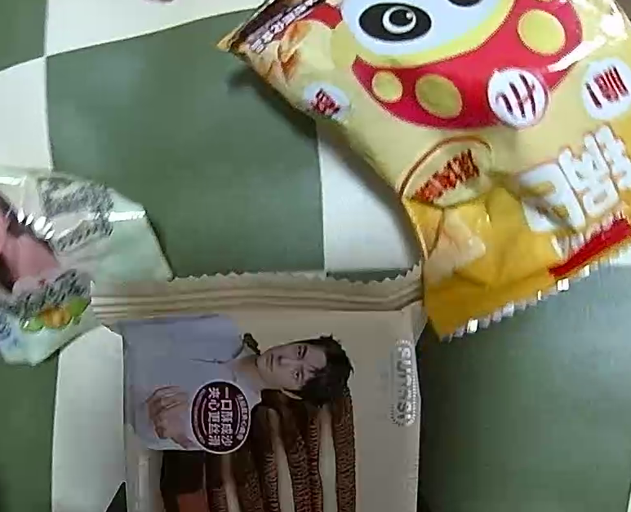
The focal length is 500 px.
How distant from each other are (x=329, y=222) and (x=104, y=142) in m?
0.07

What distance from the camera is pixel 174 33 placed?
140mm

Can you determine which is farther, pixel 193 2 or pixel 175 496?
pixel 193 2

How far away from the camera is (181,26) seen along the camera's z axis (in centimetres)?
14.0

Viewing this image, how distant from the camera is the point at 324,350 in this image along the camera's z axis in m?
0.10

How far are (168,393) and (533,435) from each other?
0.09 metres

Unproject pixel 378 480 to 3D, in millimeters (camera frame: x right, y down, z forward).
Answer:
(13, 45, 94)

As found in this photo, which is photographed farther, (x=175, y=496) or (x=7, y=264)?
(x=7, y=264)

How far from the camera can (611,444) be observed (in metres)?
0.11

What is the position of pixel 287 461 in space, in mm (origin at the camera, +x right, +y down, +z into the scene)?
(-5, 40, 94)

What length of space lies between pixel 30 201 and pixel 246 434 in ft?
0.32

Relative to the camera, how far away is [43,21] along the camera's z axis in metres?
0.15

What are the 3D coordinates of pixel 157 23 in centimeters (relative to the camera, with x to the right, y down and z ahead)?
(-4.6, -7.5, 14.1)

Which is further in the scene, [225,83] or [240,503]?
[225,83]

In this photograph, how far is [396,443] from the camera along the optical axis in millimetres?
96

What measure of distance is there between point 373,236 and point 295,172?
2.6 cm

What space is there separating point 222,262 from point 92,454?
0.229ft

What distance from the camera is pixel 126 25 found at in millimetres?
142

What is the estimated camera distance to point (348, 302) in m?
0.10

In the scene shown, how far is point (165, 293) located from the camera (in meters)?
0.10
